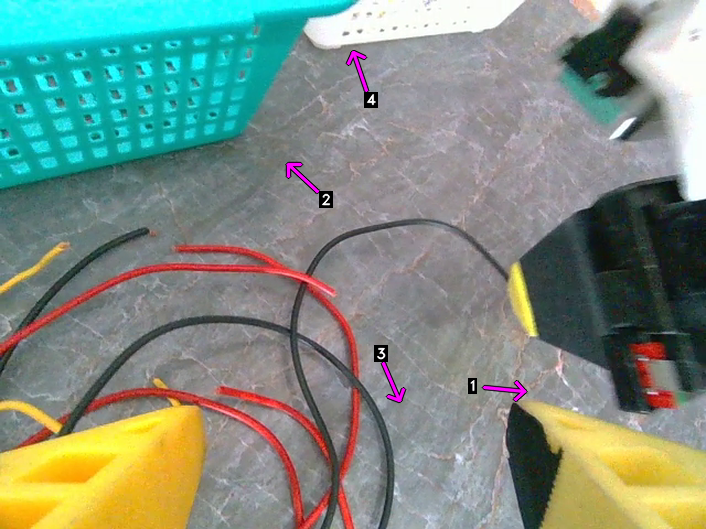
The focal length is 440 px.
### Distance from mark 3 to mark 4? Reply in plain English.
Going straight from mark 4 to mark 3 covers 25.1cm.

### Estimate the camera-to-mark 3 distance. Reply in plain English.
The range from the camera to mark 3 is 20.5cm.

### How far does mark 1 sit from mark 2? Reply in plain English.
Measured point to point, mark 2 and mark 1 are 18.0cm apart.

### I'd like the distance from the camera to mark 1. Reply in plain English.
The distance between the lens and mark 1 is 22.6cm.

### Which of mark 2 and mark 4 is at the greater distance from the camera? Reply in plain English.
In terms of distance to the camera, between mark 2 and mark 4 the larger belongs to mark 4.

